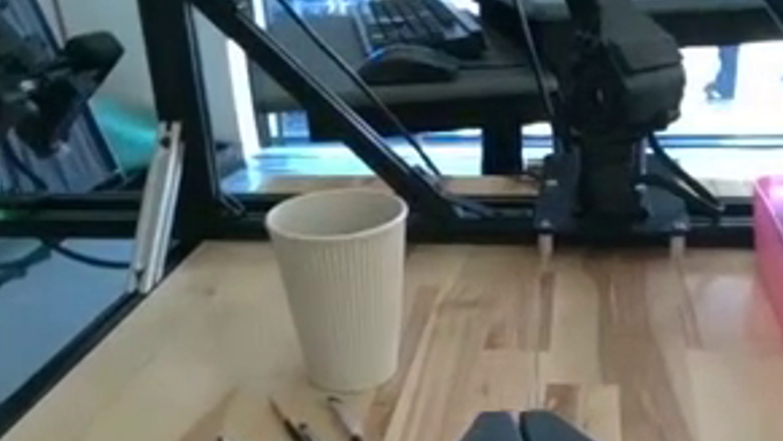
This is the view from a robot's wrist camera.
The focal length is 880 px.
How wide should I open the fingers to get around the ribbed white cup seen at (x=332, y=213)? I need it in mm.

Just about 67 millimetres.

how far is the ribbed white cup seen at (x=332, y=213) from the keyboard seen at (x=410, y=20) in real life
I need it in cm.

Best guess: 75.7 centimetres.

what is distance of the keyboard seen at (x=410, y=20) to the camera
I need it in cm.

That's 122.4 centimetres.

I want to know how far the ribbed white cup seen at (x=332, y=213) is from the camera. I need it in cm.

About 54.5 centimetres.

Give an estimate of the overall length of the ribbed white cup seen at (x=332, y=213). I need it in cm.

Maybe 12.3 centimetres.

